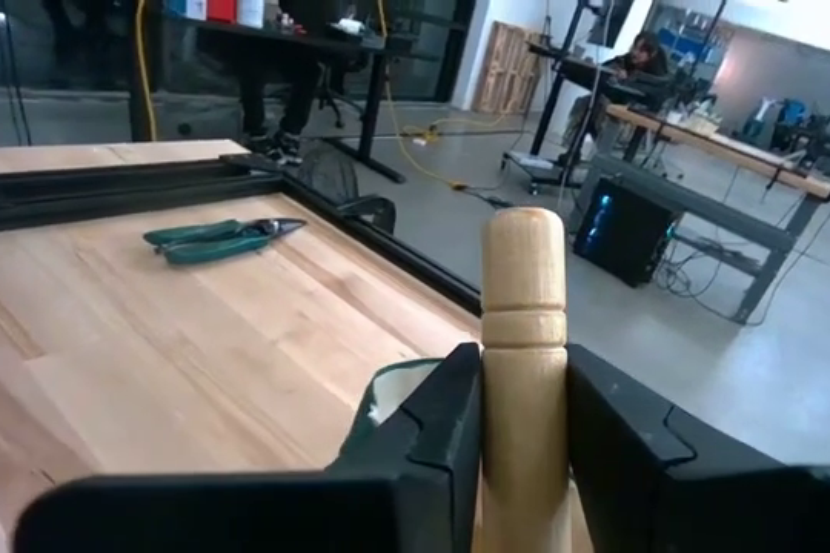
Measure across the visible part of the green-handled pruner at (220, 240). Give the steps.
Real span: about 13.9 cm
Opposite edges: (155, 249), (293, 231)
Span in pixels = sqrt((293 - 155)^2 + (249 - 231)^2) = 139 px
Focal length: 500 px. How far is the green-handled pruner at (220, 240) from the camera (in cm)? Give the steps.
Distance = focal length * real span / span in pixels = 500 * 13.9 / 139 = 50.0 cm
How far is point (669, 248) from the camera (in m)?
3.311
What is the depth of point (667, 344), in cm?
248.7
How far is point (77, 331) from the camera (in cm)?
35.2
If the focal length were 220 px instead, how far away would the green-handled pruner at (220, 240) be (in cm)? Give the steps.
Distance = focal length * real span / span in pixels = 220 * 13.9 / 139 = 22.0 cm
